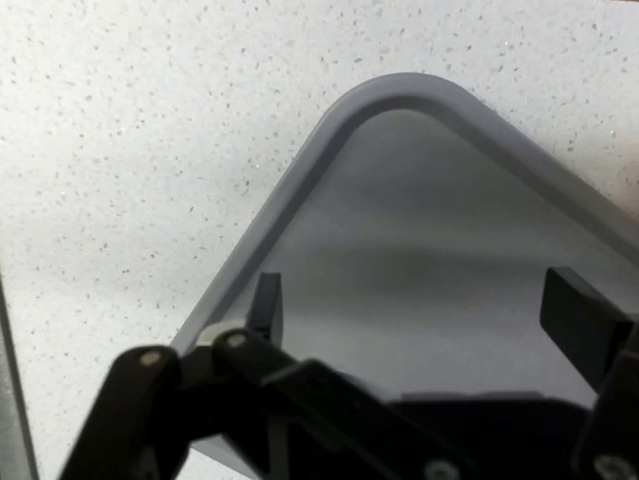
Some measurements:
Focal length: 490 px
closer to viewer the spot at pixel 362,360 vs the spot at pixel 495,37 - the spot at pixel 495,37
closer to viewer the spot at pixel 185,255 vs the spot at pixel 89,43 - the spot at pixel 89,43
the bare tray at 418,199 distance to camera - 29.9 centimetres
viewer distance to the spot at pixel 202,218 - 31.0 centimetres
